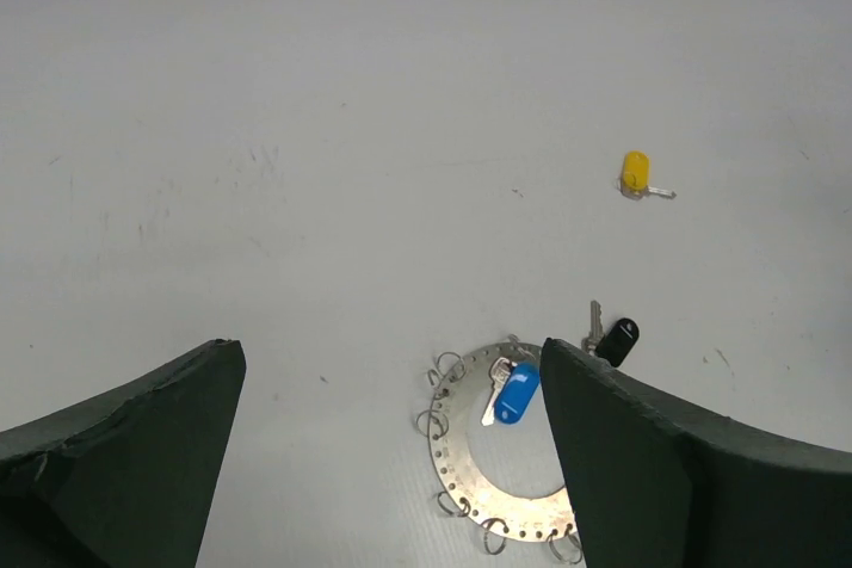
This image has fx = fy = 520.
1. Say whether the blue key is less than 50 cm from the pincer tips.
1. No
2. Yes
2. Yes
